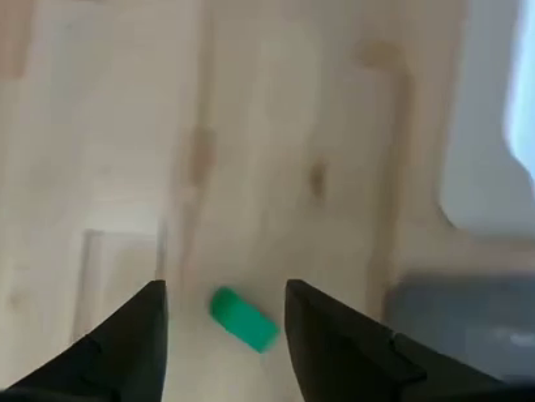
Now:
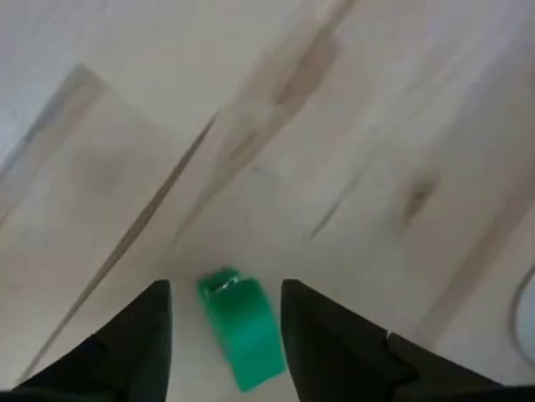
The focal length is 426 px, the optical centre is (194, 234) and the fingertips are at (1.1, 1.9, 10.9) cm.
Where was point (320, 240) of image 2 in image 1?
[266, 242]
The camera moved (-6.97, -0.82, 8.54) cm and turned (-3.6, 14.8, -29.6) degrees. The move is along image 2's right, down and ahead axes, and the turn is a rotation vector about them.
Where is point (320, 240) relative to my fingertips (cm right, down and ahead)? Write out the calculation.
Same point in image 1: (266, 242)
Lens distortion: small
With the camera's turn undone = (266, 242) rotated by (3.6, -14.8, 29.6) degrees = (154, 223)
Parallax in x = 154 - 320 = -166 px
Pixels from centre = 154 - 194 = -40 px
Depth = (focal length · move right - pixels from centre · move ahead) / parallax = (426 · (-6.97) - (-40) · 8.54) / (-166) = (-2969.22 - (-341.6)) / (-166) = -2627.62 / (-166) = 15.8 cm
Right of the camera = (x - centre x) · depth / focal length = (320 - 194) · 15.8 / 426 = 4.7 cm
Down from the camera = (y - centre y) · depth / focal length = (240 - 234) · 15.8 / 426 = 0.2 cm
Offset = (right, down, depth) - fingertips = (4.7, 0.2, 15.8) - (1.1, 1.9, 10.9) = (3.6, -1.7, 4.9) cm
Between the fingers? no
